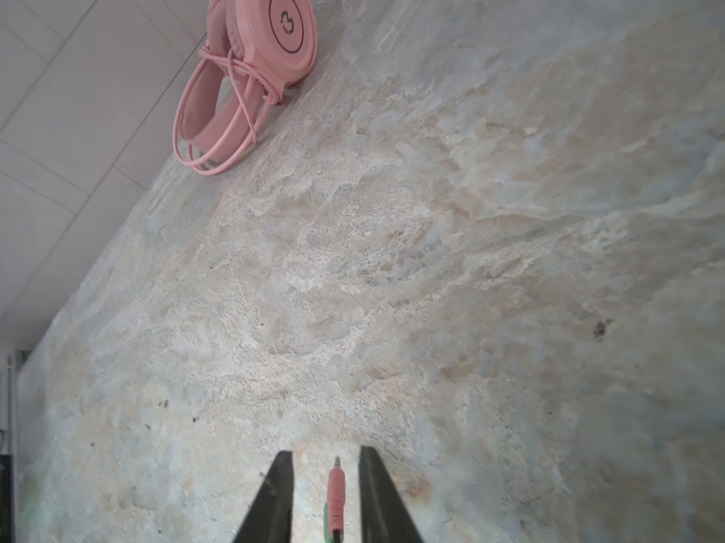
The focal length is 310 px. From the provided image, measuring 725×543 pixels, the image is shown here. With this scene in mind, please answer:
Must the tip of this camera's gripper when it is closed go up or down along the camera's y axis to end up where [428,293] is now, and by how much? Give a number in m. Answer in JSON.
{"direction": "up", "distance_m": 0.042}

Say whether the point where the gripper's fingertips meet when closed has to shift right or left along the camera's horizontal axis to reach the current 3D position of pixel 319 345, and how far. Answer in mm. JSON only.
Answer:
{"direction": "left", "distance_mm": 20}

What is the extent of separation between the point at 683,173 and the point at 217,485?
32.4cm

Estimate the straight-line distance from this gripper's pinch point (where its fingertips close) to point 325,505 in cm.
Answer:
10.7

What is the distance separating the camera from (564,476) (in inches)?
5.48

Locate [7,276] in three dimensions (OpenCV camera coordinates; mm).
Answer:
(-572, 5, 424)

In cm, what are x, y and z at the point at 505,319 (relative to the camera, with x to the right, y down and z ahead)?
(7.6, 2.6, 17.6)

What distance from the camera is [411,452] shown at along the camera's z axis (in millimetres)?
165

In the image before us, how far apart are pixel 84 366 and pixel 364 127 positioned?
430 millimetres

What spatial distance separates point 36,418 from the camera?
342mm

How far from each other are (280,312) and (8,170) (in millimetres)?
507

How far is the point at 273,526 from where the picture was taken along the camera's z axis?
58 mm

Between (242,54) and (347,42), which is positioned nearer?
(242,54)

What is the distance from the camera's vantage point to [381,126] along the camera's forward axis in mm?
288

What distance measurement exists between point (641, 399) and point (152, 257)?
1.536 ft

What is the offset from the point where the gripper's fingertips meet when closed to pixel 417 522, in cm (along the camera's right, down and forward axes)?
(4.0, 6.1, 6.0)

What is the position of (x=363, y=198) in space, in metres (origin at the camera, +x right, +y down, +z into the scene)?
(-0.002, -0.055, 0.260)

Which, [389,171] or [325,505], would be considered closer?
[325,505]

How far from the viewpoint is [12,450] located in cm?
33.3

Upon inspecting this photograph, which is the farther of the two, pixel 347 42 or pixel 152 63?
pixel 152 63

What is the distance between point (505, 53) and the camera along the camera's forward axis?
262mm

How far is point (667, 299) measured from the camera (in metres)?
0.15

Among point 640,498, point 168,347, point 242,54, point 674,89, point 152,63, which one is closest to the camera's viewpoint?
point 640,498

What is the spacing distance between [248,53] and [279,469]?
0.37 m

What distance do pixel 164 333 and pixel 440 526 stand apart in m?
0.30

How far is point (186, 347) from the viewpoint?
276 millimetres

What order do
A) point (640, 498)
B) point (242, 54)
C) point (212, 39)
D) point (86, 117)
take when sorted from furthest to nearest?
point (86, 117) > point (212, 39) > point (242, 54) > point (640, 498)
